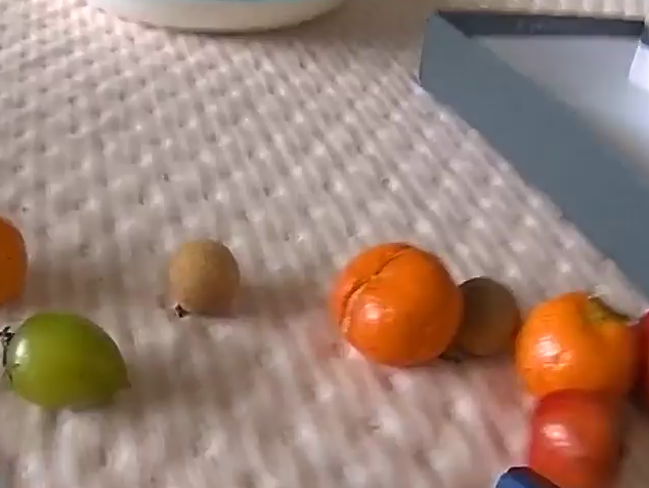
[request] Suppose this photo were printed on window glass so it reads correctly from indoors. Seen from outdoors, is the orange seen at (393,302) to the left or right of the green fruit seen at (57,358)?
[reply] left
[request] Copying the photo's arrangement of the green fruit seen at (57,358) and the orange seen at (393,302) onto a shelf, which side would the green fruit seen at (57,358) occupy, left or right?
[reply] left
